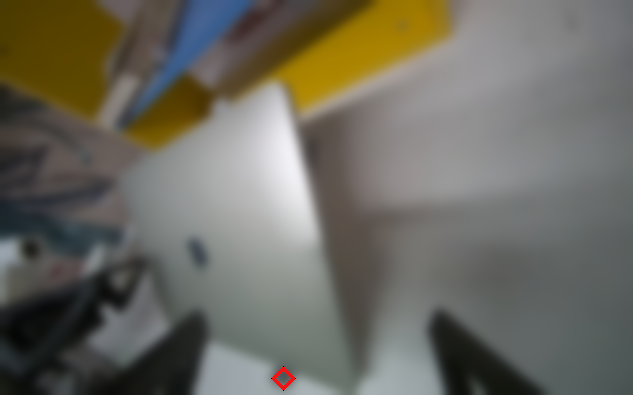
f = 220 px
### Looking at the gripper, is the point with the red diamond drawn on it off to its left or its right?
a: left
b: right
a

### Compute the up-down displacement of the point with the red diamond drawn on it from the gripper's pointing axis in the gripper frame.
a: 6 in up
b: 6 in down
b

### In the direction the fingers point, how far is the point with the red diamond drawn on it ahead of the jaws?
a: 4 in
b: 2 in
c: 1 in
b

